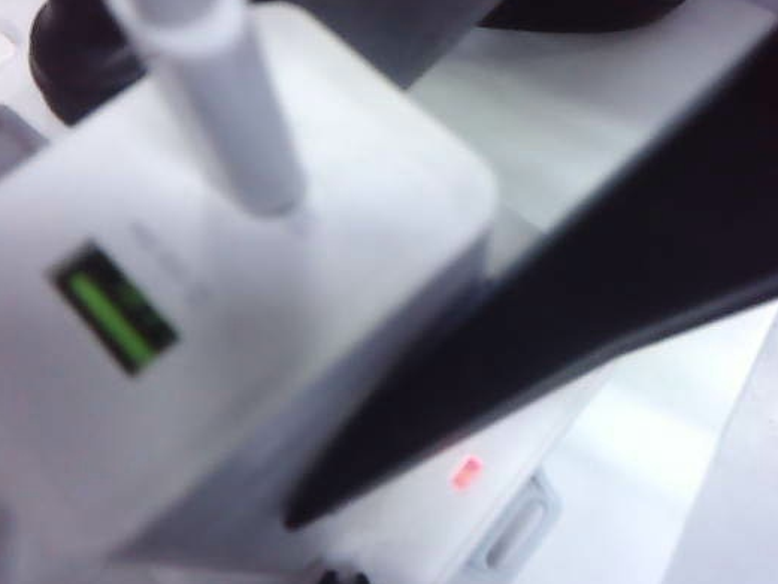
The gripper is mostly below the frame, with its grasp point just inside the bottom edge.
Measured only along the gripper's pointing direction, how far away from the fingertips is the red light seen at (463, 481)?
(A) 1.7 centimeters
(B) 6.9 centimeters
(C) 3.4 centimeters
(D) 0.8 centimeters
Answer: C
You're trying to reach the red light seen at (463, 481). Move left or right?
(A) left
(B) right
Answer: B
